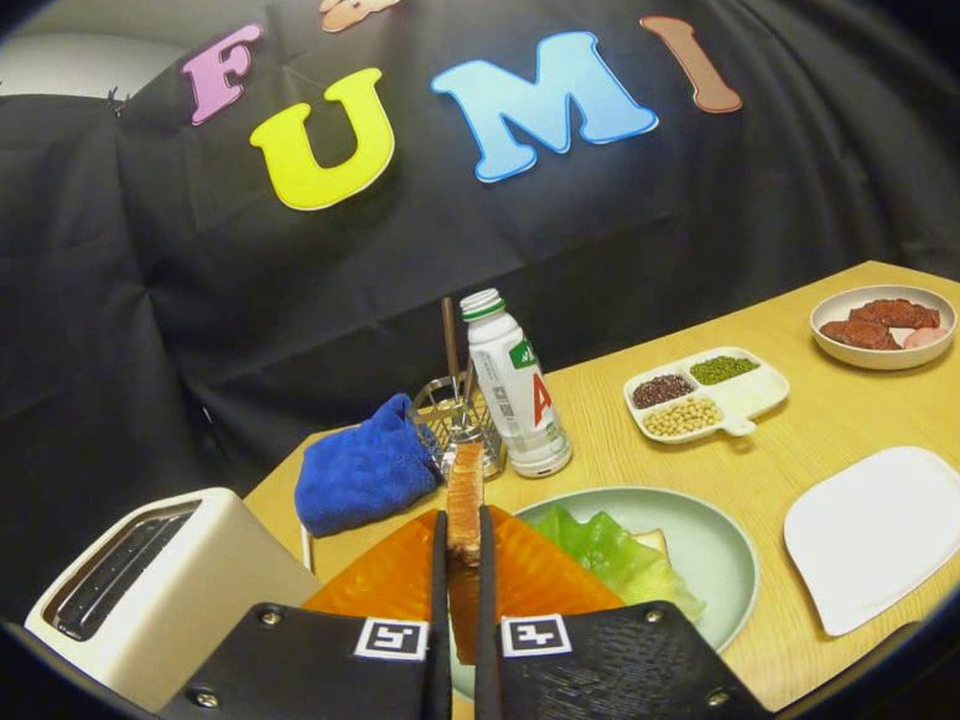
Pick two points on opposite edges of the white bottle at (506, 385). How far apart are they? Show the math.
Actual size ≈ 5.9 cm
Edge pixels: (483, 395), (542, 372)
Size in pixels = sqrt((542 - 483)^2 + (395 - 372)^2) = 63 px
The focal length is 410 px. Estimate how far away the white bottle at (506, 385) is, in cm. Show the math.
Distance from the camera = focal length * actual size / size in pixels = 410 * 5.9 / 63 = 38.4 cm
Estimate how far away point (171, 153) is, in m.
0.691
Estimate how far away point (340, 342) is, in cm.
77.3
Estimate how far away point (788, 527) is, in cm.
16.9
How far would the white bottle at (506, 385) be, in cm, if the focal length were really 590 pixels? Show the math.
Distance from the camera = focal length * actual size / size in pixels = 590 * 5.9 / 63 = 55.3 cm
